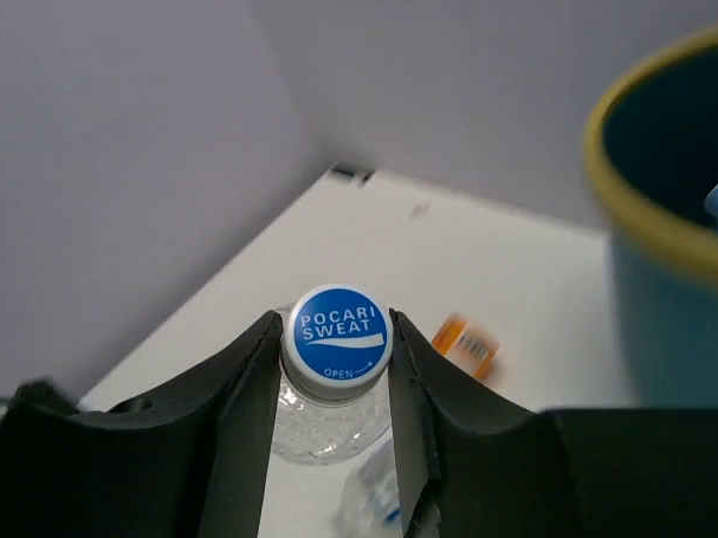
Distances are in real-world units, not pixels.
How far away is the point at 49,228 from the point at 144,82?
26.6 cm

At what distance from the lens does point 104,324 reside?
2.577ft

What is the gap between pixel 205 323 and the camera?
0.770m

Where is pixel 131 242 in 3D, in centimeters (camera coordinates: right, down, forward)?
(-38.1, -4.4, 77.2)

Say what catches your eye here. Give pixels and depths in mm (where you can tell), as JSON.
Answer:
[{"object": "blue Pocari Sweat cap", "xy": [335, 331], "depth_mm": 116}, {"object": "teal bin", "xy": [670, 218]}]

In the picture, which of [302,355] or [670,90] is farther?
[670,90]

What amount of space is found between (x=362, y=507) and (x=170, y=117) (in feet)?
2.133

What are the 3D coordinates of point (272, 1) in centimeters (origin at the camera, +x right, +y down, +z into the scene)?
(-13.6, -42.0, 72.4)

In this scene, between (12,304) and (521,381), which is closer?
(521,381)

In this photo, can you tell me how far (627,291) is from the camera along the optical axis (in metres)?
0.326

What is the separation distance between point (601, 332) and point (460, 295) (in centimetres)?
17.3

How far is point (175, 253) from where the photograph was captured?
0.829 metres

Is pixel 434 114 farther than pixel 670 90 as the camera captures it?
Yes

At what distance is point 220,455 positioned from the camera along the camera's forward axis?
0.255 ft

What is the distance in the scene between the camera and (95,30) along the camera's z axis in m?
0.647

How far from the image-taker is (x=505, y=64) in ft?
1.709

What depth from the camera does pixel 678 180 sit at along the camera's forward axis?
15.16 inches

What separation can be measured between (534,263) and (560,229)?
0.213 ft
